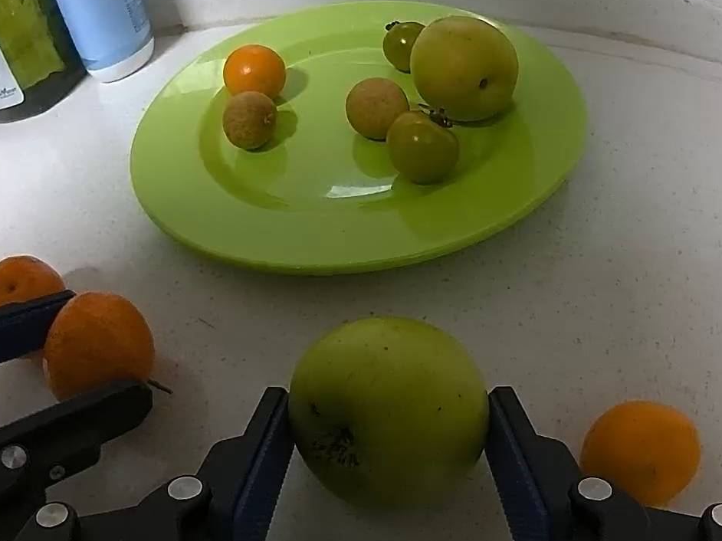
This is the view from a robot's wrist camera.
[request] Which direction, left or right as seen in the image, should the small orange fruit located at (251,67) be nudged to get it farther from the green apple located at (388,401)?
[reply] Left
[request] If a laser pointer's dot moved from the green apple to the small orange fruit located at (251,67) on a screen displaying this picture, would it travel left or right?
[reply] Left
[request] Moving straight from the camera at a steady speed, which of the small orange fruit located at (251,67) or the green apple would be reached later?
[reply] The small orange fruit
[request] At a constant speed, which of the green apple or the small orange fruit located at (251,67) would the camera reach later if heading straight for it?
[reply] The small orange fruit
